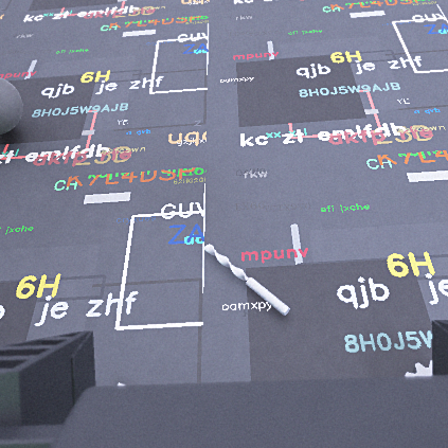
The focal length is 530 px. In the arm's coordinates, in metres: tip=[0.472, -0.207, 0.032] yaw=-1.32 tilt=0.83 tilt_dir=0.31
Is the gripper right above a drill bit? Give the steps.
Drill bit: at (250, 282)
Going straight down, the gripper lands at: (269, 447)
Error right in the picture: about -0.003 m
Error up in the picture: about 0.076 m
Picture right, in the arm's axes = (cos(yaw), sin(yaw)) = (cos(-1.32), sin(-1.32)) = (0.248, -0.969)
Picture up, in the arm's axes = (-sin(yaw), cos(yaw)) = (0.969, 0.248)
Move = error right * picture right + error up * picture up = -0.003 * (0.248, -0.969) + 0.076 * (0.969, 0.248) = (0.073, 0.022) m
Goal = tip + move = (0.472, -0.207) + (0.073, 0.022) = (0.545, -0.185) m
Length of the move = sqrt(0.073^2 + 0.022^2) = 0.076 m
Lined up (within 0.02 m)? 0.076 >= 0.02, so no
